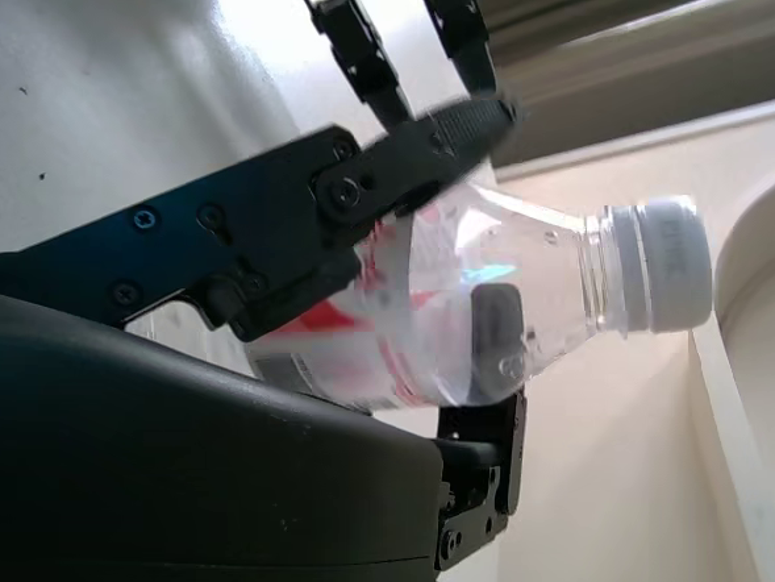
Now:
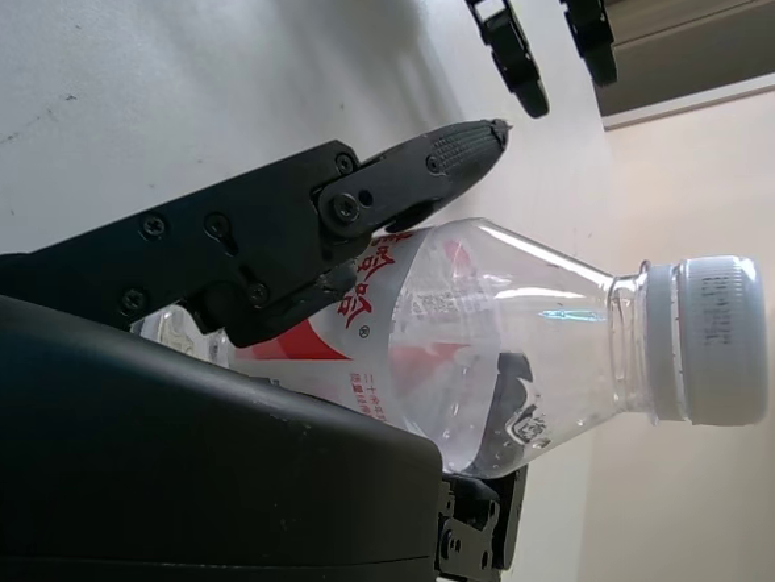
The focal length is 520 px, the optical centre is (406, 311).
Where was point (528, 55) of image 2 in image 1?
[380, 54]
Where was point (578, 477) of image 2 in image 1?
[483, 578]
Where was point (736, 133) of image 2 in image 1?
[617, 186]
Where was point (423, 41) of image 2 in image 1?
[226, 20]
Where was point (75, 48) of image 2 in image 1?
out of view
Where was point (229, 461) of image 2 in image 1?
on the gripper
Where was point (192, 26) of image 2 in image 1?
out of view
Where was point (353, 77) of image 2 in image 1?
[58, 32]
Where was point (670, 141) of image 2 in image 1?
[556, 193]
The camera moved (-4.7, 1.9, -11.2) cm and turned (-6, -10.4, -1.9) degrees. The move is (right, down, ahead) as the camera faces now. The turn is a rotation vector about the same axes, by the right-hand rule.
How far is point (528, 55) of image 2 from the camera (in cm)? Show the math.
Same point in image 1: (380, 54)
Lens distortion: small
With the camera's turn undone = (380, 54) rotated by (6, 10.4, 1.9) degrees = (486, -20)
Parallax in y = -20 − 55 = -75 px
Pixels from centre = -20 − 311 = -331 px
Depth = (focal length × move down − pixels from centre × move ahead) / parallax = (520 × 1.9 − (-331) × (-11.2)) / (-75) = (988 − 3707.2) / (-75) = -2719.2 / (-75) = 36.3 cm
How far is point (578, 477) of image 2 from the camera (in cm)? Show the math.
Same point in image 1: (483, 578)
Lens distortion: small
With the camera's turn undone = (483, 578) rotated by (6, 10.4, 1.9) degrees = (569, 526)
Parallax in y = 526 − 477 = 49 px
Pixels from centre = 526 − 311 = 215 px
Depth = (focal length × move down − pixels from centre × move ahead) / parallax = (520 × 1.9 − 215 × (-11.2)) / 49 = (988 − (-2408)) / 49 = 3396 / 49 = 69.3 cm
